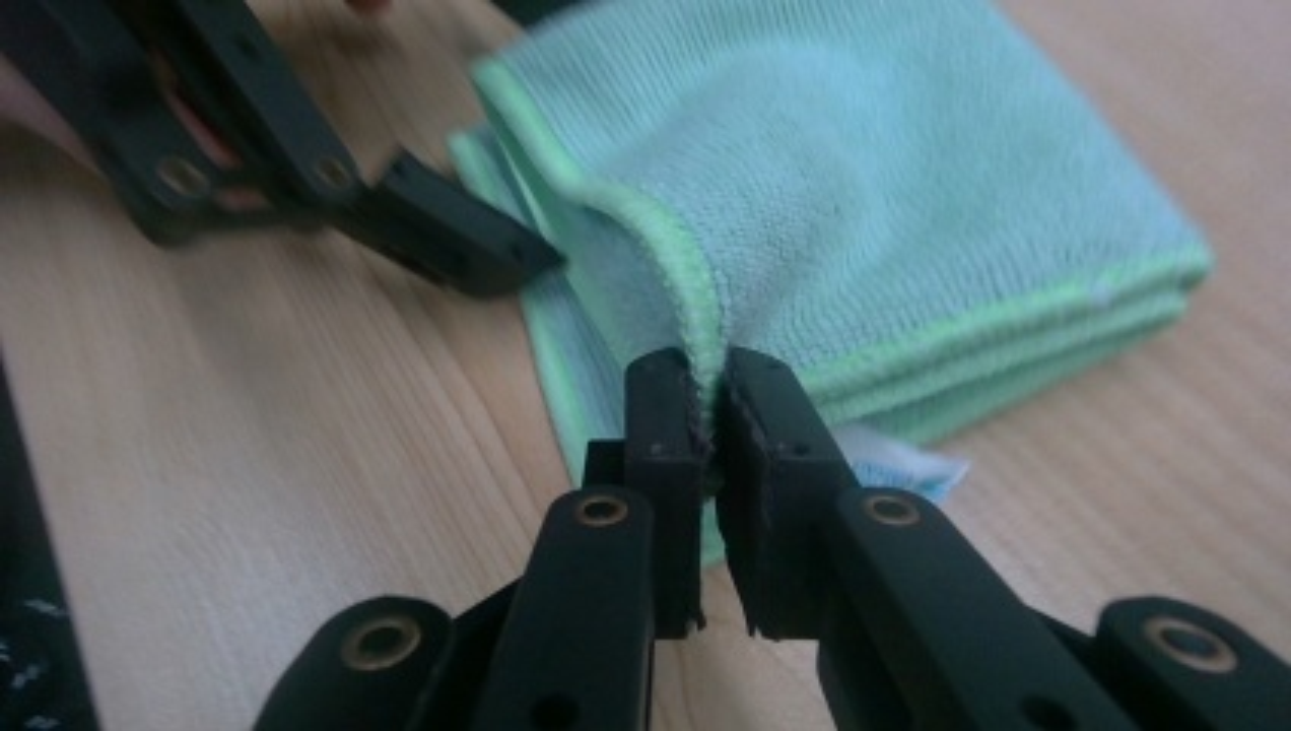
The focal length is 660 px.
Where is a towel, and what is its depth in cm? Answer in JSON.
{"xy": [823, 178], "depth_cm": 12.0}
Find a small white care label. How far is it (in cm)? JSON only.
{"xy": [890, 464], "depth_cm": 11.2}
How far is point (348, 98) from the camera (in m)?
0.189
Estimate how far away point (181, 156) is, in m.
0.101
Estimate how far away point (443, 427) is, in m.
0.142
